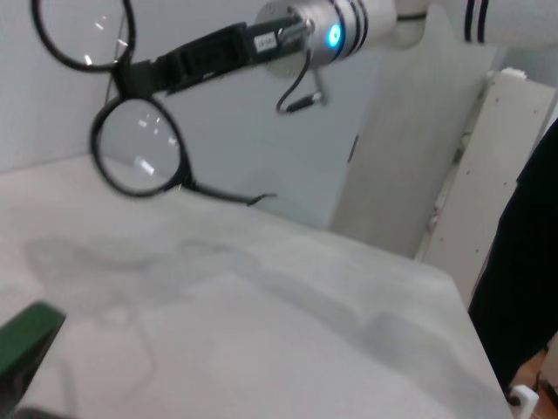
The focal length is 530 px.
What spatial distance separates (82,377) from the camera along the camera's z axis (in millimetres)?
346

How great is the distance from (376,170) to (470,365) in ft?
4.655

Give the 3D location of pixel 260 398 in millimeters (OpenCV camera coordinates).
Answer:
(-9, 132, 378)

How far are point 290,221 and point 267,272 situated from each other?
236 millimetres

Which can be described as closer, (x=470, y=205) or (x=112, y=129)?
(x=112, y=129)

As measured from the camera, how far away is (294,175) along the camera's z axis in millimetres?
826

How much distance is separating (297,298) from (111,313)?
0.202 m

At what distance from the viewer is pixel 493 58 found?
5.864ft

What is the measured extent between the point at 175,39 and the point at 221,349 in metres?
0.547

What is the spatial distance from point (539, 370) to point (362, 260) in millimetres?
2344

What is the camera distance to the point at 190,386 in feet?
1.211

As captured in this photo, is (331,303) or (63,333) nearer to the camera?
(63,333)

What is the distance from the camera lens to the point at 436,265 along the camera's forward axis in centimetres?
198.4

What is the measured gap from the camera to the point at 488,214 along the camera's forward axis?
1.889 meters

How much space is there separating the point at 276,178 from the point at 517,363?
69.1 cm

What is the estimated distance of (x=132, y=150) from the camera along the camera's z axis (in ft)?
2.833

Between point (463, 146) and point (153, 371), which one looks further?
point (463, 146)

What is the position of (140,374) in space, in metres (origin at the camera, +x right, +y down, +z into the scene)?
(-0.091, 0.112, 0.366)

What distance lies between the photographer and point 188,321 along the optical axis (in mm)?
451

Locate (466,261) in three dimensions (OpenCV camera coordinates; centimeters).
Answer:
(70.5, 18.0, 194.9)

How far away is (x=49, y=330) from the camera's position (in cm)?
25.5

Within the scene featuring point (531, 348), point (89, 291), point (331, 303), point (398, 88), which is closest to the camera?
point (89, 291)

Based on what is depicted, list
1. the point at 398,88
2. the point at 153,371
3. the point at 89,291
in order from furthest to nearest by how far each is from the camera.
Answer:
the point at 398,88 → the point at 89,291 → the point at 153,371
